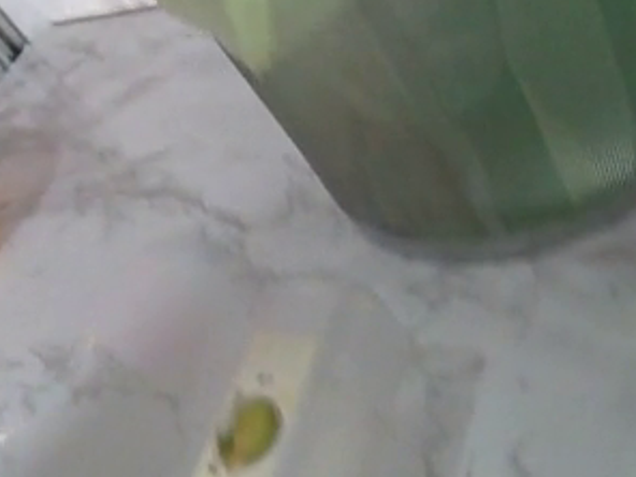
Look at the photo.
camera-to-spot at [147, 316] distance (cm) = 47.4
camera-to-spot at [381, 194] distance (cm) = 37.6
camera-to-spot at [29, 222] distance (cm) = 60.3
